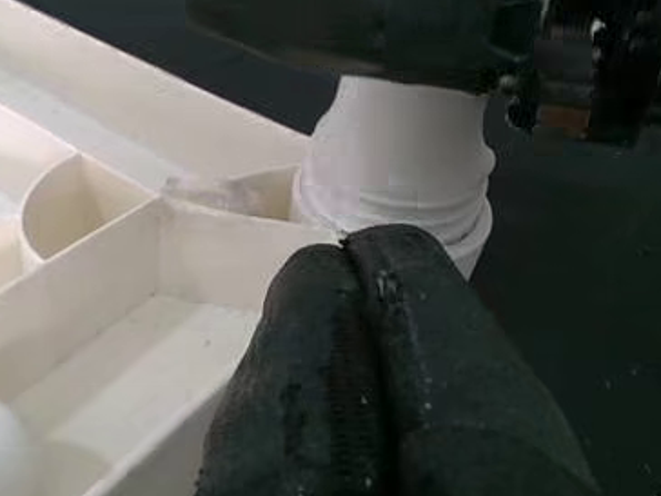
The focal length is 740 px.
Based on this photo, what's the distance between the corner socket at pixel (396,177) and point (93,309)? 8.2cm.
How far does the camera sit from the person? No person in view.
